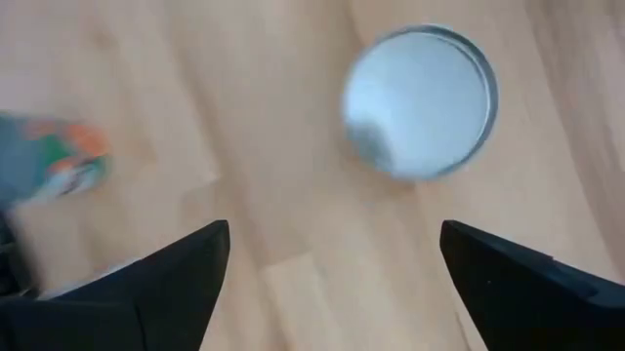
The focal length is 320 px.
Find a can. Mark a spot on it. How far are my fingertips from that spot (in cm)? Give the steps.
Where the fingertips would meet: at (339, 231), depth ≈ 10.9 cm
Can: at (420, 101), depth ≈ 14.2 cm
Ahead = object depth - fingertip depth = 14.2 - 10.9 = 3.3 cm
Right of the fingertips ≈ 4.0 cm
Down from the fingertips ≈ -5.3 cm
Distance = sqrt(ahead^2 + right^2 + down^2) = sqrt(3.3^2 + 4.0^2 + (-5.3)^2) = 7.4 cm
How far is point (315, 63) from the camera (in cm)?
23.9
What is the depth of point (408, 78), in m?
0.142
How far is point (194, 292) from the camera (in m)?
0.080
